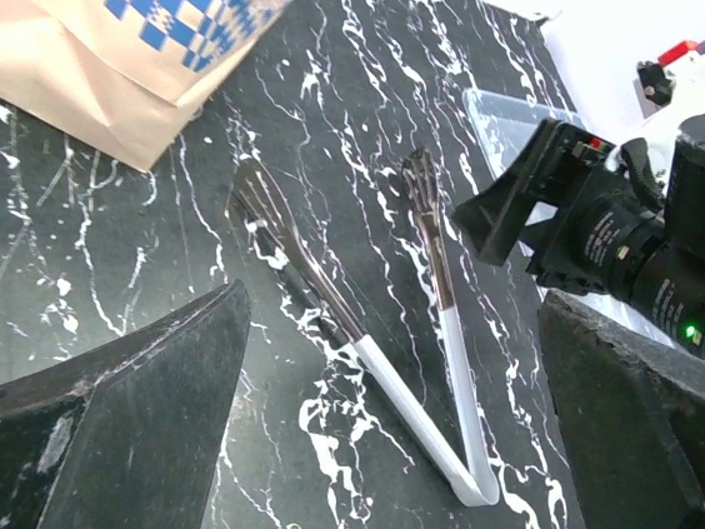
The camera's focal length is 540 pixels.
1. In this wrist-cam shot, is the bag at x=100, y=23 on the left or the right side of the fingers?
I'm going with left.
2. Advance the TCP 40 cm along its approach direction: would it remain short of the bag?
No
